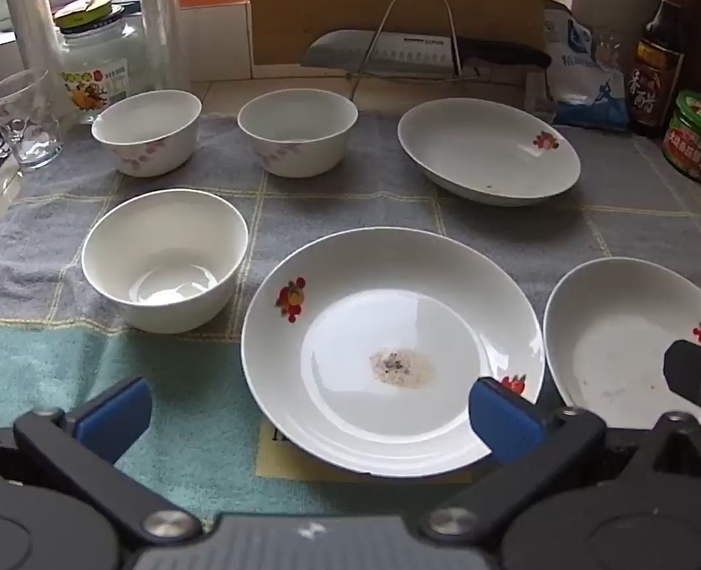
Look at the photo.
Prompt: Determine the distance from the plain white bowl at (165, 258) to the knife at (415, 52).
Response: Roughly 365 mm.

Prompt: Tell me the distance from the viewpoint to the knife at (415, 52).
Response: Roughly 509 mm.

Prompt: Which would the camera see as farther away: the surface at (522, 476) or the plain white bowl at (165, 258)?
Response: The plain white bowl at (165, 258).

